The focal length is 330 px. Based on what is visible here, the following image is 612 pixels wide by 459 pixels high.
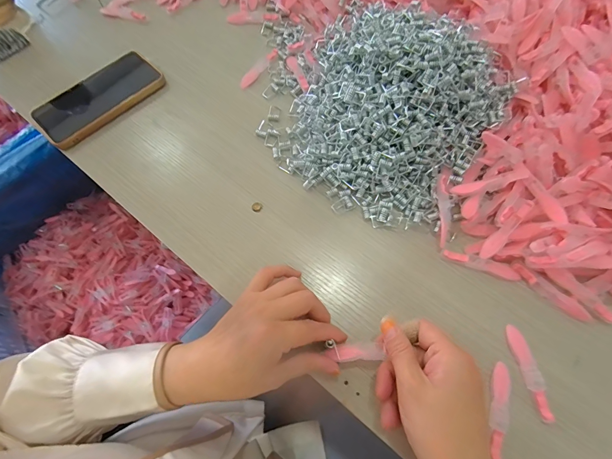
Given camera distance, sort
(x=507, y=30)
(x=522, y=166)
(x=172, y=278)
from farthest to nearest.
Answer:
1. (x=172, y=278)
2. (x=507, y=30)
3. (x=522, y=166)

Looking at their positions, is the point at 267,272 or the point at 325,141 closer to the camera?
the point at 267,272

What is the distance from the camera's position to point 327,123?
1.237 ft

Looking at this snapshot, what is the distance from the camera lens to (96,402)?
267 millimetres

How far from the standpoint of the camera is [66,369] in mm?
281

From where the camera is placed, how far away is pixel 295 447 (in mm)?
446

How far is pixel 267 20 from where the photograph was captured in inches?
18.74

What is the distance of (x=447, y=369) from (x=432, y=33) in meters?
0.337

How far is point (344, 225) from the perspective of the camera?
1.155 feet

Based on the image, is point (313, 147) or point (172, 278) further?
point (172, 278)

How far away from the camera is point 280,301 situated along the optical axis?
27.4cm

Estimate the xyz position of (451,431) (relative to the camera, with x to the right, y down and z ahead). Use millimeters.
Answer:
(95, 132, 212)

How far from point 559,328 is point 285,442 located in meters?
0.356

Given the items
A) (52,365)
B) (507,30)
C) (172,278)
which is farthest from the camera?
(172,278)

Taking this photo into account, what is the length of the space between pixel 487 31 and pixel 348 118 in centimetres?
22.7

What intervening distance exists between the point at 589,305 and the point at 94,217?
106.2 cm

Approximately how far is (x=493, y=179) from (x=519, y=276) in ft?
0.334

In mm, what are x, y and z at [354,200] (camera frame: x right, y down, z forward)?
(53, -32, 359)

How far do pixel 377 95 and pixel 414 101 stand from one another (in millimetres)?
39

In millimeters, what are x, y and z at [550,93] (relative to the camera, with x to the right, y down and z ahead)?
(286, -159, 381)

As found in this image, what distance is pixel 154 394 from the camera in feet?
0.857

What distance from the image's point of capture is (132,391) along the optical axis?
0.263m

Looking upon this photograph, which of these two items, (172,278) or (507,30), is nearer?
(507,30)
